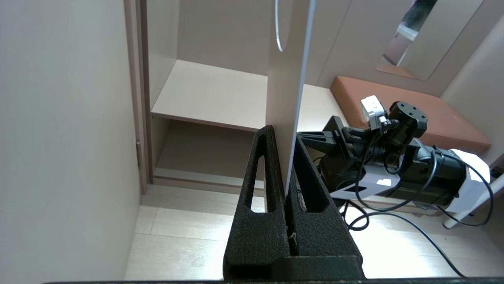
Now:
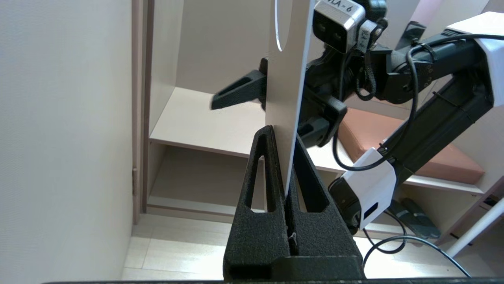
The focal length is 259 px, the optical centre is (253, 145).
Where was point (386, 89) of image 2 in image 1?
moved
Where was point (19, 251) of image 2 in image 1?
[25, 220]
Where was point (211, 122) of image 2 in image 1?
[216, 94]
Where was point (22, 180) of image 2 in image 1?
[20, 159]
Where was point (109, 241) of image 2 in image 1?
[116, 211]
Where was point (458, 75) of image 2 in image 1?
moved
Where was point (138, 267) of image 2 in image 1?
[147, 233]
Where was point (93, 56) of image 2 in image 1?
[82, 35]
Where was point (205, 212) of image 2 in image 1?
[209, 183]
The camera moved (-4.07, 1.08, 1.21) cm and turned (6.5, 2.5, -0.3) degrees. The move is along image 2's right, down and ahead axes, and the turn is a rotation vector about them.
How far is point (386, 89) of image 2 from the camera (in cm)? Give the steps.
Match in image 1: it moved, so can't triangulate
Depth by eye ≈ 34.0 cm
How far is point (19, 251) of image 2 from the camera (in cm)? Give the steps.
Match in image 1: (25, 220)
Lens distortion: small
With the camera's turn undone = (25, 220) rotated by (-6.5, -2.5, 0.3) degrees = (-7, 256)
Disparity in x = -7 - 19 = -26 px
Pixels from centre = -7 - 253 = -260 px
Depth = (focal length × move right - pixels from centre × move ahead) / disparity = (259 × (-4.07) - (-260) × 1.21) / (-26) = (-1054.13 - (-314.6)) / (-26) = -739.53 / (-26) = 28.4 cm
